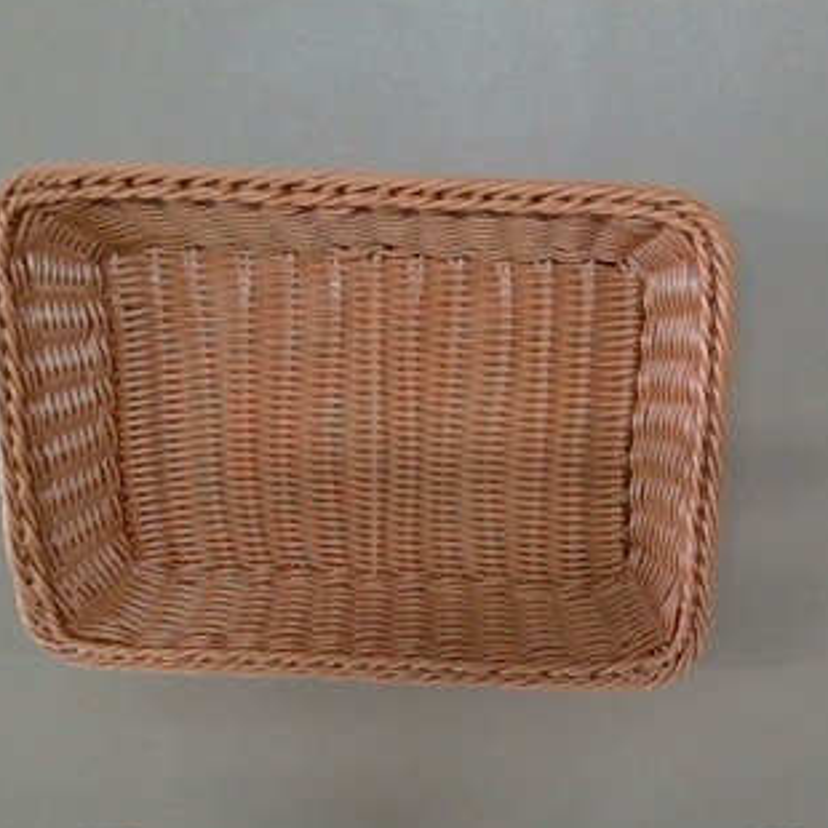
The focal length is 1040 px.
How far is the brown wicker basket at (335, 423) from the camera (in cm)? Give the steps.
Physical size ≈ 24.6 cm
Edges: (339, 675), (360, 173)
Apparent size = √((360 − 339)² + (675 − 173)²) = 502 px
Distance = focal length × physical size ÷ apparent size = 1040 × 24.6 ÷ 502 = 51.0 cm
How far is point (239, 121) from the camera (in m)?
0.517
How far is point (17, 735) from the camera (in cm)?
60.2
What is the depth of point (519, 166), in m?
0.521
